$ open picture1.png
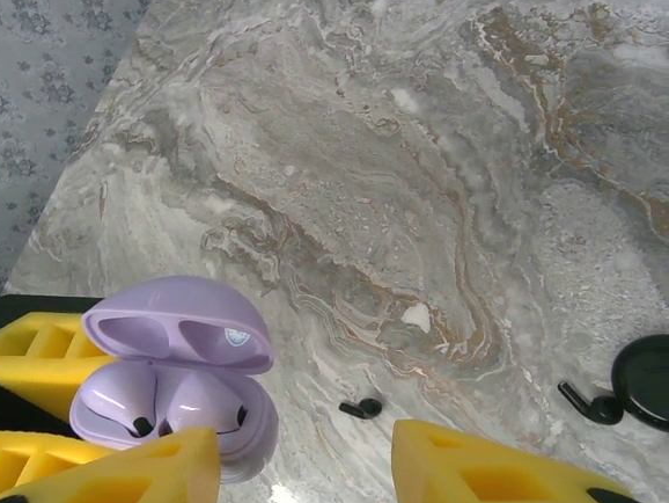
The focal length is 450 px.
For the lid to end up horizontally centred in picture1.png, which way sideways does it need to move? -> right
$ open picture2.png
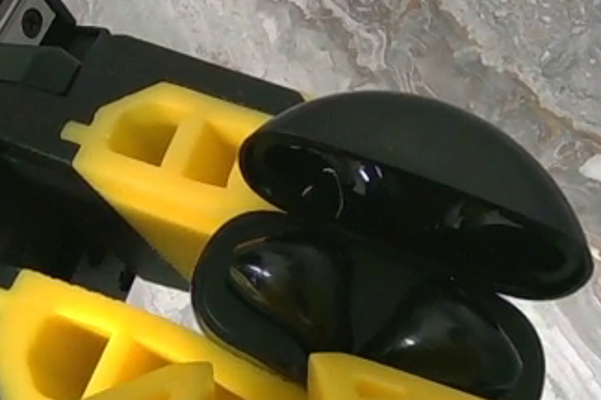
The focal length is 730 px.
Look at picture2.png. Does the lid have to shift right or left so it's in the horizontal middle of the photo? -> left
